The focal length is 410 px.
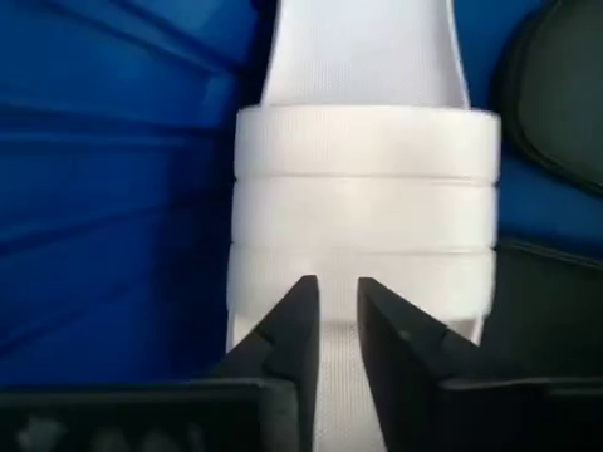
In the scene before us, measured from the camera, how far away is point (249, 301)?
0.455 feet

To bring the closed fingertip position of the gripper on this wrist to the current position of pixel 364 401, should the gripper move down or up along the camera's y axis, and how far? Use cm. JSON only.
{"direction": "down", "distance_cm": 4.0}

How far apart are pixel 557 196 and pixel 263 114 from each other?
6.03 inches

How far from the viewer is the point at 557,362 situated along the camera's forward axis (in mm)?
211

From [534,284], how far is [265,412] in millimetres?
213

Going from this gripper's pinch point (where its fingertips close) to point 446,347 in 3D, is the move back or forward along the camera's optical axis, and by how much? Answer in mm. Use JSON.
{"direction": "back", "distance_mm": 41}

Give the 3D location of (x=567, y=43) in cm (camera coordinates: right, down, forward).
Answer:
(12.2, -8.4, 18.5)

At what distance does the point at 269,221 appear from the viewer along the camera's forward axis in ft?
0.440

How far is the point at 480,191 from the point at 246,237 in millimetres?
82

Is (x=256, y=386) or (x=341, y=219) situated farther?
(x=341, y=219)

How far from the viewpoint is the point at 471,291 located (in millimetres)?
142

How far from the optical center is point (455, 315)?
13.9 cm

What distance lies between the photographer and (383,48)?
0.159m

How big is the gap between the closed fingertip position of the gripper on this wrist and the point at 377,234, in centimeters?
3.2

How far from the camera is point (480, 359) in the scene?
65 mm

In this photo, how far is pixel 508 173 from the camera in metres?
0.201

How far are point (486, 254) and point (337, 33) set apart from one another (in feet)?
0.329

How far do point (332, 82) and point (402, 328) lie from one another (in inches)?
4.32

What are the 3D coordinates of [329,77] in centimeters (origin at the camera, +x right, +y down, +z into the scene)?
(1.1, -5.7, 15.6)

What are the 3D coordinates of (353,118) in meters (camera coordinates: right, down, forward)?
(0.017, -0.034, 0.129)

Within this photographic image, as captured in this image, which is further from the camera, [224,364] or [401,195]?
[401,195]

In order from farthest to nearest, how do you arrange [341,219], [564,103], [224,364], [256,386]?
[564,103] → [341,219] → [224,364] → [256,386]

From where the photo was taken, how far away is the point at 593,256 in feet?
0.655

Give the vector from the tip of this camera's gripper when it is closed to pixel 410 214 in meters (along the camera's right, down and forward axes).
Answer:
(0.024, -0.022, 0.026)

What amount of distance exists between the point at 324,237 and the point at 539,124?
0.129m

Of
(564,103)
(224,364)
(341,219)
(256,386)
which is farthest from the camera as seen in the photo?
(564,103)
